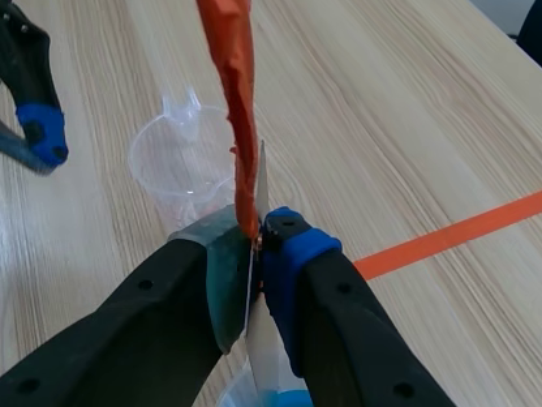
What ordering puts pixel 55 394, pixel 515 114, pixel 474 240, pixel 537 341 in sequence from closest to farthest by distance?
1. pixel 55 394
2. pixel 537 341
3. pixel 474 240
4. pixel 515 114

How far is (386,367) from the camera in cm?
6.9

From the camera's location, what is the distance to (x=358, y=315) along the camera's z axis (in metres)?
0.080

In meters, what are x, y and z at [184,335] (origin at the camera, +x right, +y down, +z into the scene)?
(-0.016, 0.024, 0.093)

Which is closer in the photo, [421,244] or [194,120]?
[421,244]

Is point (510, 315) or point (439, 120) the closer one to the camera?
point (510, 315)

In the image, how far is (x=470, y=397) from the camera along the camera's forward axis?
346 mm

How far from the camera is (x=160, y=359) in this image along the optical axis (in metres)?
0.086

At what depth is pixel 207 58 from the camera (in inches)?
23.64

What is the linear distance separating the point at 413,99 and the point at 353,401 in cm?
50.0

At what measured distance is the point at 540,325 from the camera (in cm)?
36.9

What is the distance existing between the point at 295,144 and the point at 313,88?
0.084 meters

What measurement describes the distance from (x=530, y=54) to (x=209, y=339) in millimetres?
732

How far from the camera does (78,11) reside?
68.0cm

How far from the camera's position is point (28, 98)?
26.0cm

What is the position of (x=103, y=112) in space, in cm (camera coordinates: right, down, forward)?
(-17.8, -9.6, 55.9)

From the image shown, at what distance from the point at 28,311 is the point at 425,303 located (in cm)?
32.1

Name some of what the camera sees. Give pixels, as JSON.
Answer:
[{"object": "orange-red strip", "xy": [224, 24]}]
